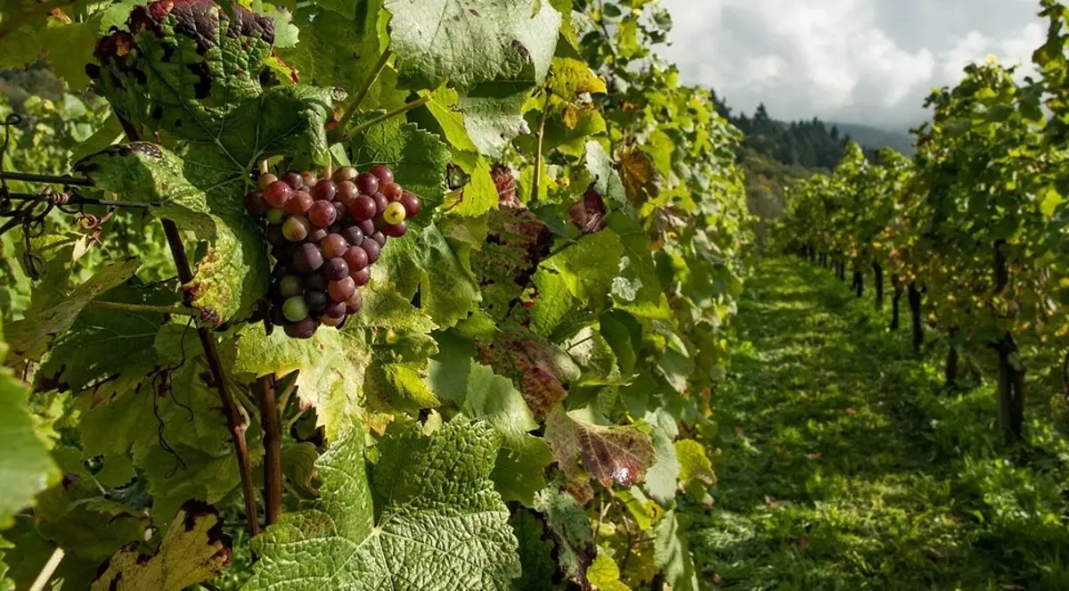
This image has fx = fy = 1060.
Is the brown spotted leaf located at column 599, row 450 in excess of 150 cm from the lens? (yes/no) No.
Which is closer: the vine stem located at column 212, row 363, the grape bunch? The grape bunch.
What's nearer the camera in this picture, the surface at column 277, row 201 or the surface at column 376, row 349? The surface at column 277, row 201.
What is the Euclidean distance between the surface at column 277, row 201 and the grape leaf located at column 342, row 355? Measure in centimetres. About 12.4 cm.
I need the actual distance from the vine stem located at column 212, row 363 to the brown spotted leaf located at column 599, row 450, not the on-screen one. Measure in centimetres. About 38.8 cm.
